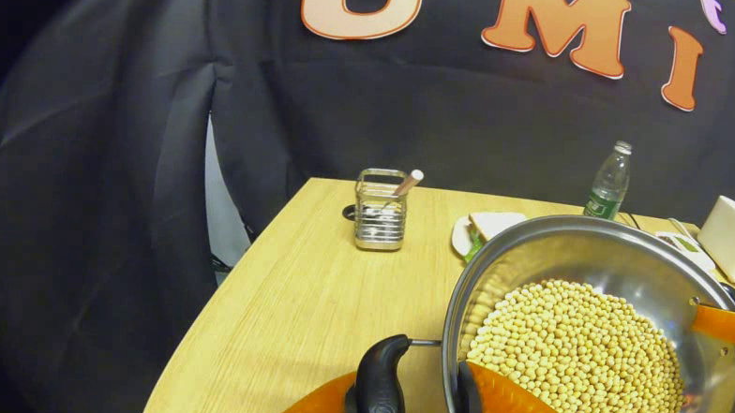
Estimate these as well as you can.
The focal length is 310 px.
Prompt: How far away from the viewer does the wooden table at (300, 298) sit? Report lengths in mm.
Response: 335 mm

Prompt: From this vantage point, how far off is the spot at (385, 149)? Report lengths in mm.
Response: 705 mm

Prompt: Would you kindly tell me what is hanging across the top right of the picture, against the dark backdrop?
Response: Orange decorative letters

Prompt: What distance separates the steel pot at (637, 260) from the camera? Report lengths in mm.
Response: 201 mm

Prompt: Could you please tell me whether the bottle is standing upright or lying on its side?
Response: Standing upright

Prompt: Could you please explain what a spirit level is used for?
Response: A spirit level is used to check whether a surface is perfectly horizontal or vertical.

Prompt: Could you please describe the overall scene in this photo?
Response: A light wooden table stands in front of dark fabric decorated with orange letters. On the right, a shiny metal pan holds many pale yellow beans or similar round pieces, with orange and black gripper parts near it. Behind it are a clear bottle, a white plate with what looks like a sandwich, and a wire-like metal holder.

